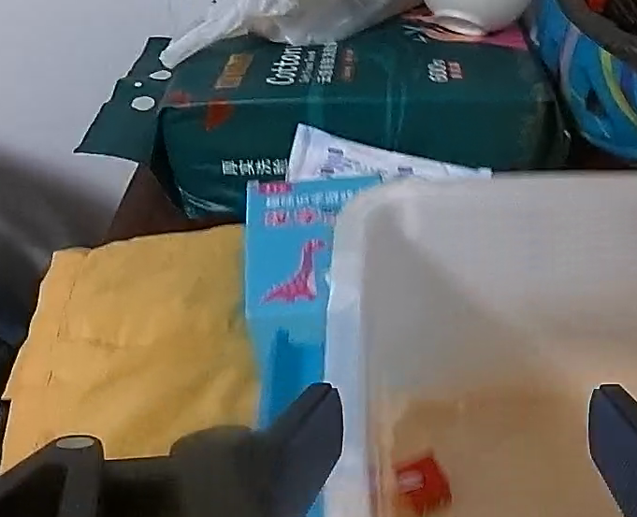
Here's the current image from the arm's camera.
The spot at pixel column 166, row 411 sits 0.365m from the camera.
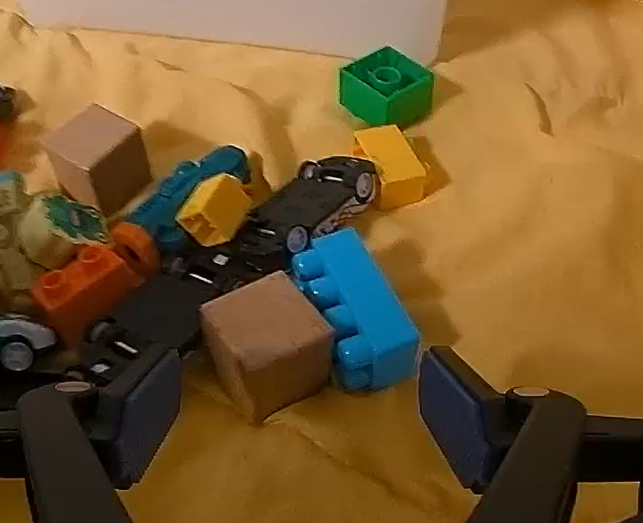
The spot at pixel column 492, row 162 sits 0.276m from the camera.
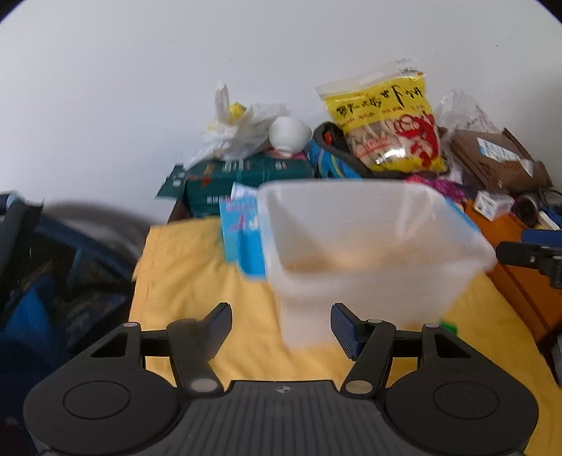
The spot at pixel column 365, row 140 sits 0.543m from the camera.
